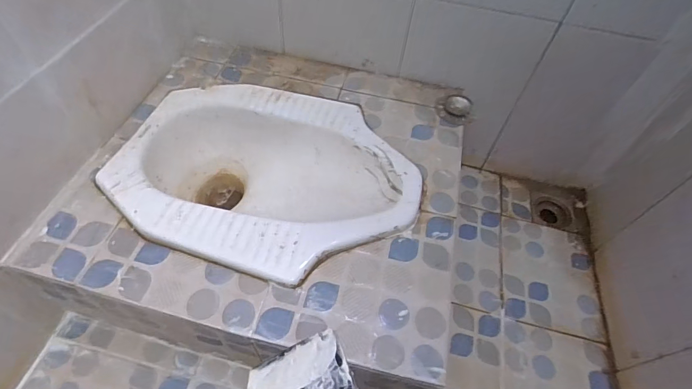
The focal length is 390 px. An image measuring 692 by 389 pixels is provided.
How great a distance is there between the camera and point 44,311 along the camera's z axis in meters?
0.585

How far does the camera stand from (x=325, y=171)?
0.697 meters

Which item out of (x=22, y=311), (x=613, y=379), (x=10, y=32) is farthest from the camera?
(x=613, y=379)

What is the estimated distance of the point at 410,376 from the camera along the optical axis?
1.542ft

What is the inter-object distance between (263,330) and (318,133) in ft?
1.160

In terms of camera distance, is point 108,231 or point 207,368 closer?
point 108,231

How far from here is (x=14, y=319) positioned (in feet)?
1.786

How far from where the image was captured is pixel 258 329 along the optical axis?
1.613 feet

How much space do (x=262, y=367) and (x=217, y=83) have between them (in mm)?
610

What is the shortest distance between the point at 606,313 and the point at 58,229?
95.3cm

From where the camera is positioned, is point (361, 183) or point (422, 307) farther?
point (361, 183)

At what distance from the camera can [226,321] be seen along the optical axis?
49.8cm

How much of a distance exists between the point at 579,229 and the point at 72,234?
3.210 ft

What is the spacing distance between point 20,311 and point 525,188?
1006mm

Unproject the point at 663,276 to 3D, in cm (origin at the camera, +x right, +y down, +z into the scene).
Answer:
(57.8, 14.9, 70.5)

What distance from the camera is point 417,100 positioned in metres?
0.780

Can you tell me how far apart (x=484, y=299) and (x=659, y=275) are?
320mm

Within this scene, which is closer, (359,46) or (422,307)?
(422,307)

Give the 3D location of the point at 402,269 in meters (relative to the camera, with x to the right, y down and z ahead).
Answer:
(0.081, 0.109, 0.560)

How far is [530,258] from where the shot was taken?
836 mm

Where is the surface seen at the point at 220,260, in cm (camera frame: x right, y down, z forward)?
(-17.5, 9.2, 53.8)

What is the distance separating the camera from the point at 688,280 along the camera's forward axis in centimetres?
64.2

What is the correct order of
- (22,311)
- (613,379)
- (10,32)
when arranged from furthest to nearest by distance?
(613,379)
(22,311)
(10,32)
